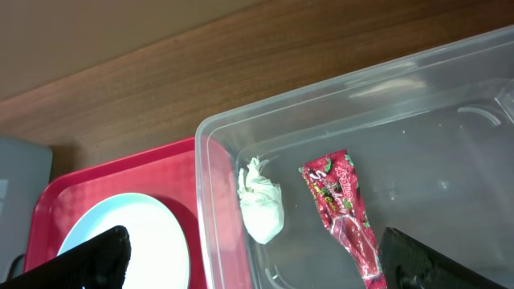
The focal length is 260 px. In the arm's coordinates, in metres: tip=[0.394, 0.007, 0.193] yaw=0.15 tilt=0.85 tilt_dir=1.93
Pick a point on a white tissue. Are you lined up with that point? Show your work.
White tissue: at (259, 193)
Spot straight below the gripper: (298, 248)
Offset right in the picture ≈ -0.034 m
Offset up in the picture ≈ 0.054 m
Picture right, in the arm's axes = (cos(yaw), sin(yaw)) = (cos(0.15), sin(0.15)) = (0.989, 0.149)
Picture up, in the arm's axes = (-sin(yaw), cos(yaw)) = (-0.149, 0.989)
Move = offset right × picture right + offset up × picture up = -0.034 × (0.989, 0.149) + 0.054 × (-0.149, 0.989) = (-0.042, 0.048) m
New position = tip + move = (0.394, 0.007) + (-0.042, 0.048) = (0.352, 0.055) m
Length of the move = √((-0.042)² + 0.048²) = 0.064 m
Lined up (within 0.02 m)? 0.064 ≥ 0.02, so no
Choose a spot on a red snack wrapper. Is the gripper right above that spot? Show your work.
Red snack wrapper: at (329, 175)
Spot straight below the gripper: (298, 248)
Offset right in the picture ≈ 0.039 m
Offset up in the picture ≈ 0.073 m
Picture right, in the arm's axes = (cos(yaw), sin(yaw)) = (cos(0.15), sin(0.15)) = (0.989, 0.149)
Picture up, in the arm's axes = (-sin(yaw), cos(yaw)) = (-0.149, 0.989)
Move = offset right × picture right + offset up × picture up = 0.039 × (0.989, 0.149) + 0.073 × (-0.149, 0.989) = (0.028, 0.078) m
New position = tip + move = (0.394, 0.007) + (0.028, 0.078) = (0.422, 0.085) m
Length of the move = √(0.028² + 0.078²) = 0.083 m
Lined up (within 0.02 m)? 0.083 ≥ 0.02, so no
